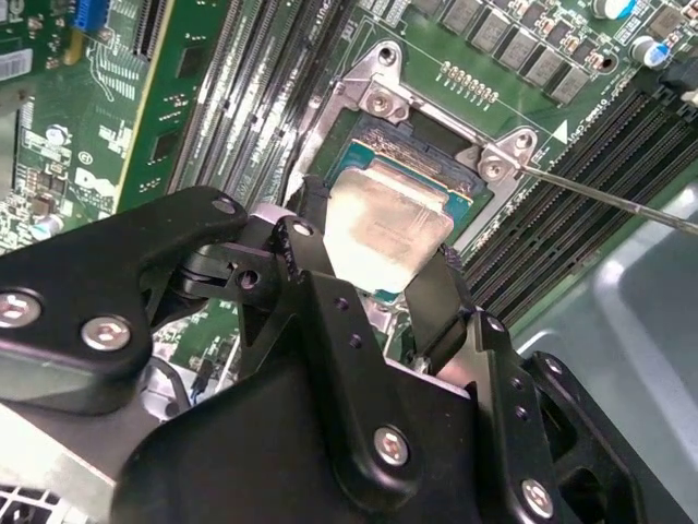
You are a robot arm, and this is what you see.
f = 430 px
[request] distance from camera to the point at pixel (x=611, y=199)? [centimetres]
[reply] 11.3 cm.
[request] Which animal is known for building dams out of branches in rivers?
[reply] The beaver
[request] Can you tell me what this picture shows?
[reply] It shows a black mechanical gripper reaching over a green circuit board, with its fingers around a shiny metal-topped chip at a socket.
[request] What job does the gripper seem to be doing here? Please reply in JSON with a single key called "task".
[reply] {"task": "handling a processor at its socket on a circuit board"}
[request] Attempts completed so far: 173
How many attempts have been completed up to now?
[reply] 173 attempts have been completed so far.
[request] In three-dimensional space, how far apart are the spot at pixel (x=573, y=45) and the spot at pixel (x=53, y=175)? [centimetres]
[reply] 19.3 cm.
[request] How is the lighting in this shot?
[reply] It is brightly lit, with some strong glare on the shiny metal surfaces.
